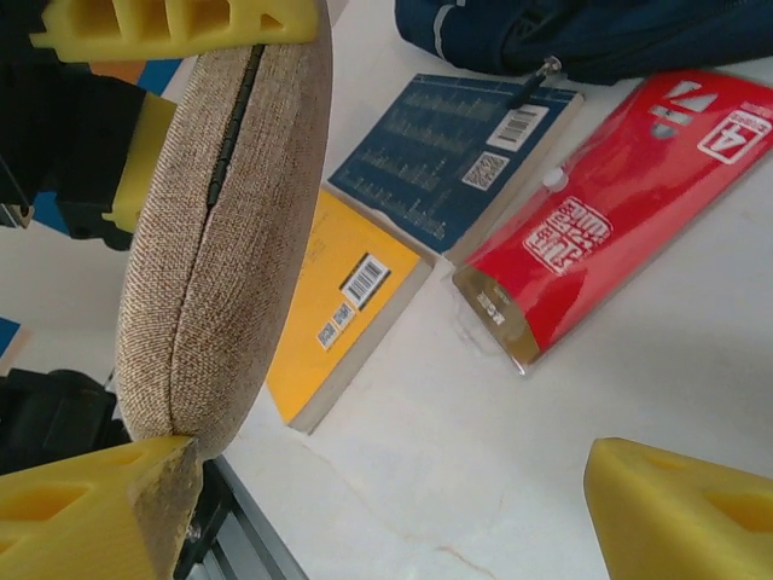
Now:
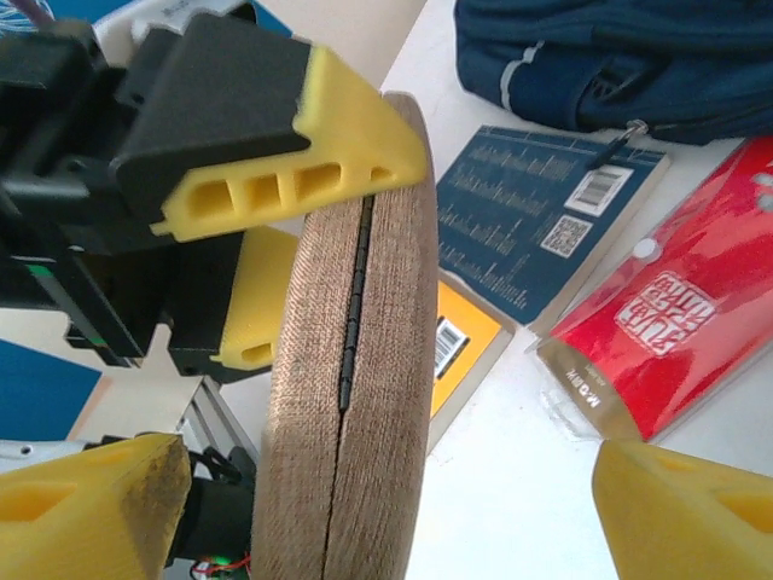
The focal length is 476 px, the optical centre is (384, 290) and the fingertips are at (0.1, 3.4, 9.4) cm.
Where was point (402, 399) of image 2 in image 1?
[267, 204]
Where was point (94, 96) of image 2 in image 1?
out of view
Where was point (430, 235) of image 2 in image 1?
[315, 88]
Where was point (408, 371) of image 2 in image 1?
[276, 185]
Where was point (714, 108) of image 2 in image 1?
[619, 41]
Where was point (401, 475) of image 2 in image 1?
[258, 260]
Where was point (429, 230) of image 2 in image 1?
[314, 84]
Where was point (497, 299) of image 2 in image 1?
[418, 232]
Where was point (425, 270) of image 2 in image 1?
[304, 112]
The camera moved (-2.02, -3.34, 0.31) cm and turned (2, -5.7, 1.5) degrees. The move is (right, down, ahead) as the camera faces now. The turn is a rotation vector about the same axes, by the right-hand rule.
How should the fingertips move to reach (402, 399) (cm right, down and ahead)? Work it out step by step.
Match in image 1: (267, 204)
Lens distortion: small
Corrected for the turn = (267, 204) rotated by (-2, 5.7, -1.5) degrees = (315, 225)
Disparity in y = 225 − 399 = -174 px
Pixels from centre = 225 − 290 = -65 px
Depth = (focal length × move down − pixels from centre × move ahead) / disparity = (476 × (-3.34) − (-65) × 0.31) / (-174) = (-1589.84 − (-20.15)) / (-174) = -1569.69 / (-174) = 9.0 cm
Right of the camera = (x − centre x) × depth / focal length = (402 − 384) × 9.0 / 476 = 0.3 cm
Down from the camera = (y − centre y) × depth / focal length = (399 − 290) × 9.0 / 476 = 2.1 cm
Offset = (right, down, depth) − fingertips = (0.3, 2.1, 9.0) − (0.1, 3.4, 9.4) = (0.2, -1.3, -0.4) cm
Would closing now pinch that exact spot? maybe
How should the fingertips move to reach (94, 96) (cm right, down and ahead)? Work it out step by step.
Match in image 1: out of view, so can't triangulate
Estimated depth ≈ 10.4 cm
Right of the camera = (x − centre x) × depth / focal length = (94 − 384) × 10.4 / 476 = -6.3 cm
Down from the camera = (y − centre y) × depth / focal length = (96 − 290) × 10.4 / 476 = -4.2 cm
Offset = (right, down, depth) − fingertips = (-6.3, -4.2, 10.4) − (0.1, 3.4, 9.4) = (-6.4, -7.6, 1.0) cm
Would closing now pinch that exact spot? no
